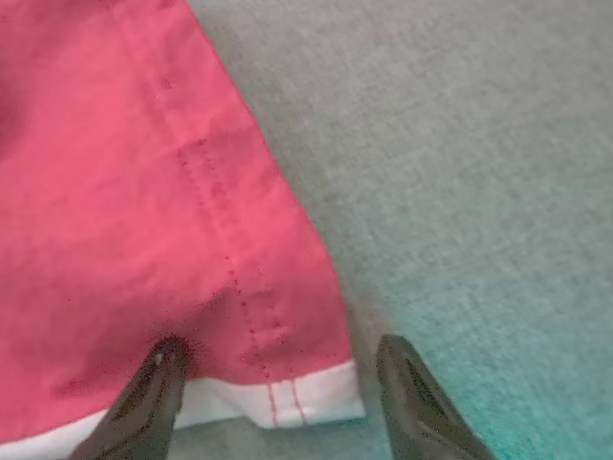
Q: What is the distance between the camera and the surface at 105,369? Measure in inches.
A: Roughly 3.9 inches from the viewpoint.
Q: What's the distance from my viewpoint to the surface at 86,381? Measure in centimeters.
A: It's 10.1 centimeters away.
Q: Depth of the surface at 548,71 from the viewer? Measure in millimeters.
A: Depth: 132 millimeters.
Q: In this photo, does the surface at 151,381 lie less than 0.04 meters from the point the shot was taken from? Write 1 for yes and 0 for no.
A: 0
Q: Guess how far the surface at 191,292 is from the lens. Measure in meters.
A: Roughly 0.097 meters from the viewpoint.
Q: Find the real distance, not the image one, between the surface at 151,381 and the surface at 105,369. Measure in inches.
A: Close to 0.7 inches.
